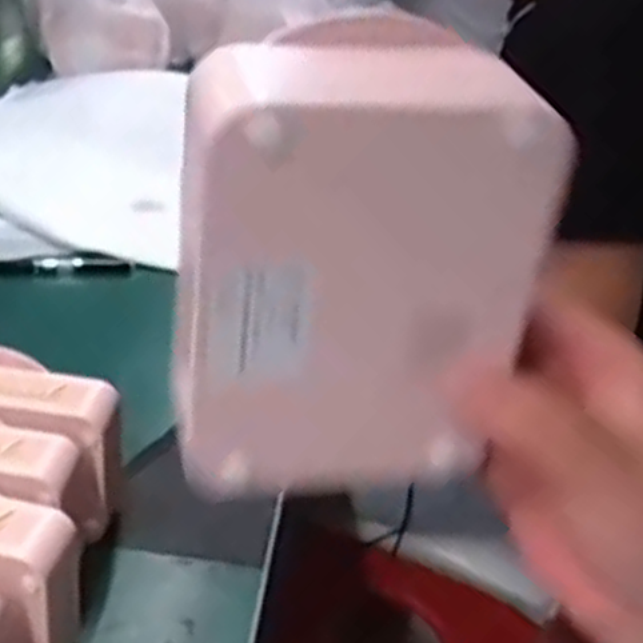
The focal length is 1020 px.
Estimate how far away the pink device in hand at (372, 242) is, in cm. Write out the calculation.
Edge pixels: (372, 45), (372, 486)
Physical span ≈ 12.8 cm
Span in the image = 486 − 45 = 441 px
Distance = focal length × physical span / span in the image = 1020 × 12.8 / 441 = 29.6 cm
